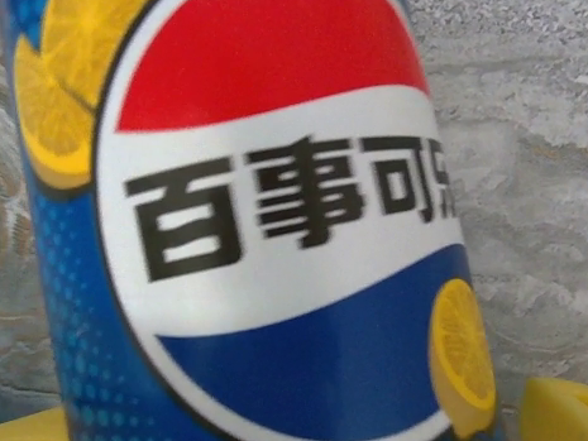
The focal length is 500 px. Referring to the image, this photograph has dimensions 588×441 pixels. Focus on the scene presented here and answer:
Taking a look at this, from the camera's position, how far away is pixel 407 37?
5.9cm

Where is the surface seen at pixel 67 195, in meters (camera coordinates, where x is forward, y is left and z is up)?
(0.052, 0.023, 0.003)

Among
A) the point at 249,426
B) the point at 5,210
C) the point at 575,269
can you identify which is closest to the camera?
the point at 249,426

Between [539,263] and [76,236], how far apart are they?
8.5 cm

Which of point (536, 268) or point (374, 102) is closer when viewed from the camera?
point (374, 102)

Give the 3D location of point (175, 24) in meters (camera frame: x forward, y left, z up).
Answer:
(0.048, 0.011, 0.019)

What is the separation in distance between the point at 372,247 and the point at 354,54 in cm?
2.0

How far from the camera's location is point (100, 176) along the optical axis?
1.96 inches

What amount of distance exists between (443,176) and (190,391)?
0.124 feet

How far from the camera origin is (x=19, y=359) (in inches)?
4.61

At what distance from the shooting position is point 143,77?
0.048 m

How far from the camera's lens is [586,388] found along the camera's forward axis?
0.080 m

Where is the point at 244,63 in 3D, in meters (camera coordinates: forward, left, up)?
(0.048, 0.005, 0.015)

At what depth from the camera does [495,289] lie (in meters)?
0.098

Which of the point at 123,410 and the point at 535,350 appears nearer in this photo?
the point at 123,410

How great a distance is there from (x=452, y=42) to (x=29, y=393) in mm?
122

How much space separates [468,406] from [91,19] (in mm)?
57

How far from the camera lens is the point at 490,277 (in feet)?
0.322

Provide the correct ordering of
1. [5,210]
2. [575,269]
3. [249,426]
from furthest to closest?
[5,210]
[575,269]
[249,426]

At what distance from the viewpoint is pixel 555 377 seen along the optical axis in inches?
3.75

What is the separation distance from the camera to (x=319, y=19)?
50 millimetres

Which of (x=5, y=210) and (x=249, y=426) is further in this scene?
(x=5, y=210)

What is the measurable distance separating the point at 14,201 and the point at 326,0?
9.8 centimetres
